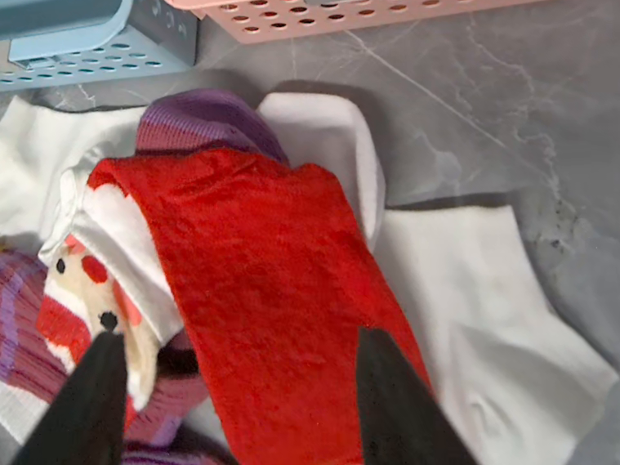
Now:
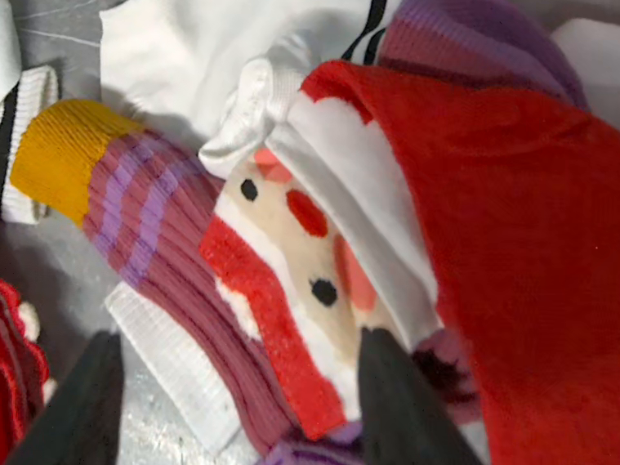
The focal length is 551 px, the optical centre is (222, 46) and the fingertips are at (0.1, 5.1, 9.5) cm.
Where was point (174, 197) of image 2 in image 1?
[20, 292]
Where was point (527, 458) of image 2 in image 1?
[230, 387]
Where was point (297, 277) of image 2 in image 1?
[93, 317]
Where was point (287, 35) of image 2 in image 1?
[90, 149]
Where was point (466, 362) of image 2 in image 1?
[190, 338]
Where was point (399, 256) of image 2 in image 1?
[152, 280]
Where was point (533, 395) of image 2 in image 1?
[230, 343]
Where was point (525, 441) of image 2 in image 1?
[228, 376]
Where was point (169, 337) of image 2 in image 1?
[34, 412]
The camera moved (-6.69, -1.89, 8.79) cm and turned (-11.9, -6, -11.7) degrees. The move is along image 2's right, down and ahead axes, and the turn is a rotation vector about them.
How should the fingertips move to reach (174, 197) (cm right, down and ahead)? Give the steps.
Same point in image 1: (20, 292)
Lens distortion: small
Corrected for the turn = (20, 292) rotated by (11.9, 6, 11.7) degrees = (63, 124)
Shift in x = 63 - 174 = -111 px
Pixels from centre = 63 - 222 = -159 px
Depth = (focal length × move right - pixels from centre × move ahead) / shift = (551 × (-6.69) - (-159) × 8.79) / (-111) = (-3686.19 - (-1397.61)) / (-111) = -2288.58 / (-111) = 20.6 cm
Right of the camera ≈ -1.8 cm
Down from the camera ≈ 5.3 cm
From the fingertips = (right, down, depth) - fingertips = (-1.8, 5.3, 20.6) - (0.1, 5.1, 9.5) = (-1.9, 0.2, 11.1) cm
Between the fingers? no
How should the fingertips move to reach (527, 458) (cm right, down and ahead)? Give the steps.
Same point in image 1: (230, 387)
Lens distortion: small
Corrected for the turn = (230, 387) rotated by (11.9, 6, 11.7) degrees = (232, 247)
Shift in x = 232 - 527 = -295 px
Pixels from centre = 232 - 222 = 10 px
Depth = (focal length × move right - pixels from centre × move ahead) / shift = (551 × (-6.69) - 10 × 8.79) / (-295) = (-3686.19 - 87.9) / (-295) = -3774.09 / (-295) = 12.8 cm
Right of the camera ≈ 7.1 cm
Down from the camera ≈ 9.0 cm
From the fingertips = (right, down, depth) - fingertips = (7.1, 9.0, 12.8) - (0.1, 5.1, 9.5) = (7.0, 3.9, 3.3) cm
Between the fingers? no
